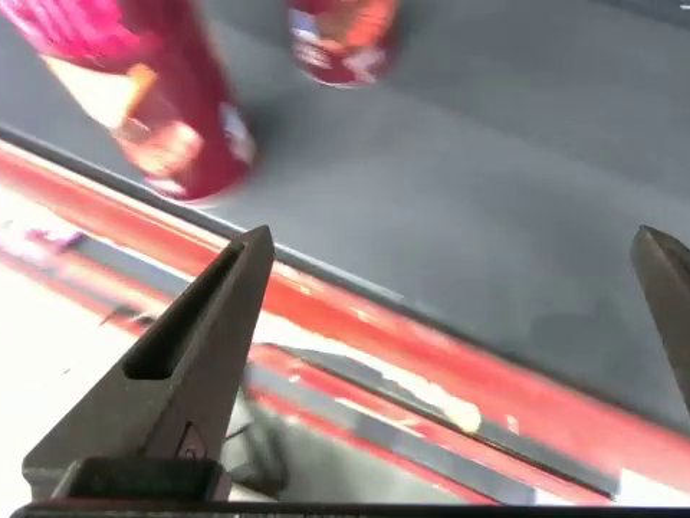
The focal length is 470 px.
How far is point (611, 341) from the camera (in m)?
0.24
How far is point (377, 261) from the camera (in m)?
0.26
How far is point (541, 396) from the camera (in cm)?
23.2
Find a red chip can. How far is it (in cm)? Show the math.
Position in the image: (344, 33)
Edge pixels: (293, 43), (394, 43)
Apparent span = 394 - 293 = 101 px
Real span ≈ 6.6 cm
Distance from the camera = focal length · real span / apparent span = 470 · 6.6 / 101 = 30.7 cm
